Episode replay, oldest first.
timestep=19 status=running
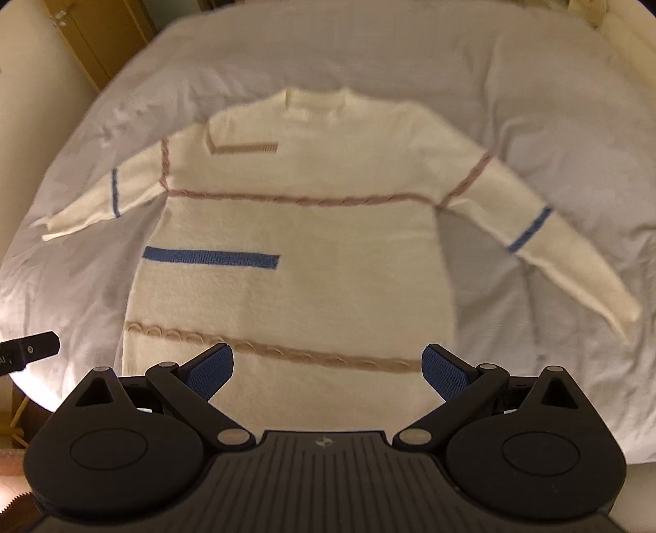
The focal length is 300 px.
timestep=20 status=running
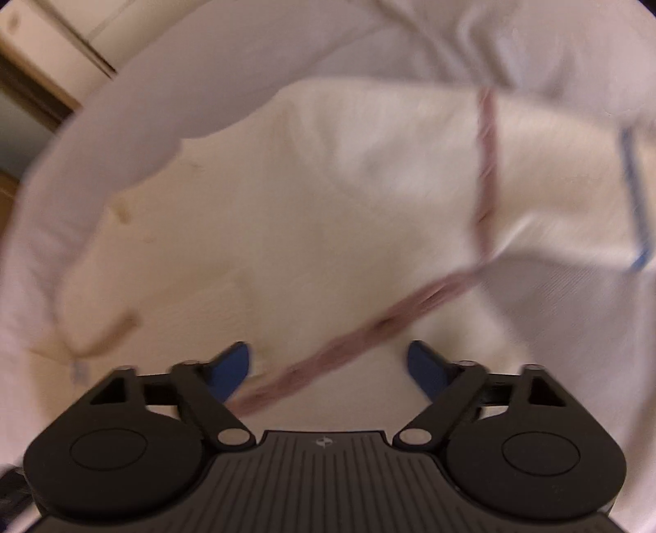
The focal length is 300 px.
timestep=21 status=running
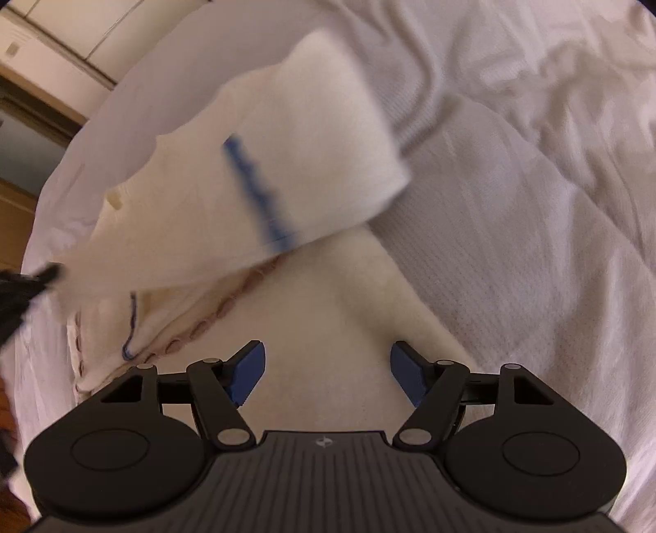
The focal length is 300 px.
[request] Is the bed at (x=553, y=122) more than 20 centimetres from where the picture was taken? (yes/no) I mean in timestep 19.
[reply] yes
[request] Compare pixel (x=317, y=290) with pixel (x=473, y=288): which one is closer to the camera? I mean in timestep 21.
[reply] pixel (x=473, y=288)
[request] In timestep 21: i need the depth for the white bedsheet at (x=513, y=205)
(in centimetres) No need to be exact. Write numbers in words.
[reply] fourteen centimetres
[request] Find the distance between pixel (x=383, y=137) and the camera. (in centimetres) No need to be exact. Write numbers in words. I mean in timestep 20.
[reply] nineteen centimetres
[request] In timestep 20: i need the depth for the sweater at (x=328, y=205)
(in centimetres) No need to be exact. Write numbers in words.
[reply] nineteen centimetres
